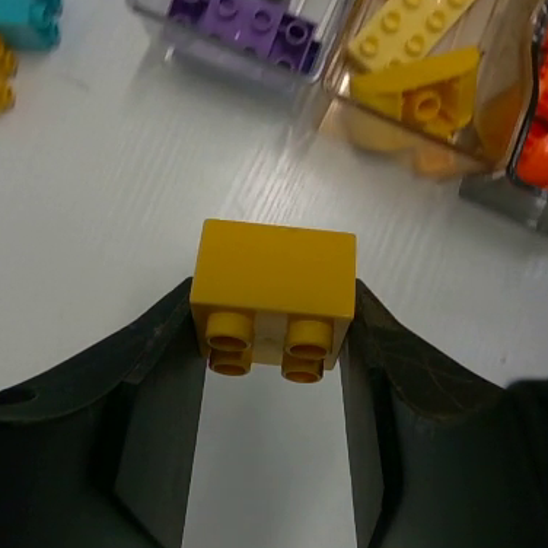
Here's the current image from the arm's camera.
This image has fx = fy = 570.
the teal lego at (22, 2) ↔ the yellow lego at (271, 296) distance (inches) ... 8
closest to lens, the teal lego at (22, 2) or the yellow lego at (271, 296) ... yellow lego
